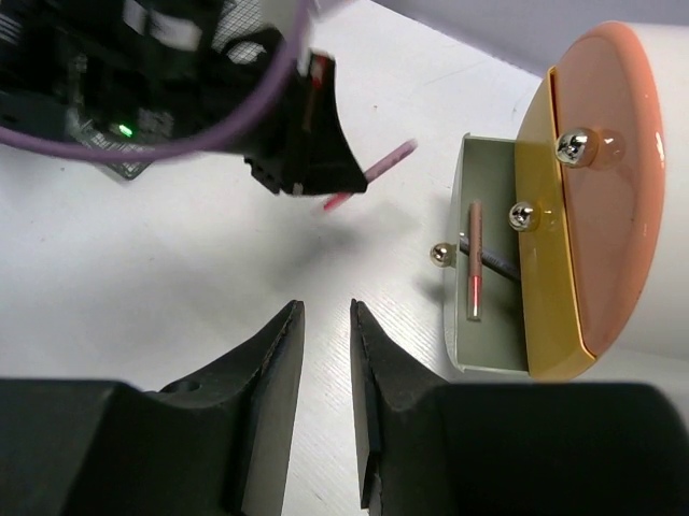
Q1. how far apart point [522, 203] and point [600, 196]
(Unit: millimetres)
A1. The real-world distance between point [522, 203] and point [600, 196] is approximately 80 millimeters.

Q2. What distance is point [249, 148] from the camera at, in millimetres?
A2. Looking through the camera, point [249, 148] is about 283 millimeters away.

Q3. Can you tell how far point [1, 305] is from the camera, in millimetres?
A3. In camera coordinates, point [1, 305] has a depth of 456 millimeters.

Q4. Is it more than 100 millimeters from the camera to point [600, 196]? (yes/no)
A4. Yes.

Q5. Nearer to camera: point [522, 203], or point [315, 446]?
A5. From the camera's viewpoint, the closer of point [522, 203] and point [315, 446] is point [522, 203].

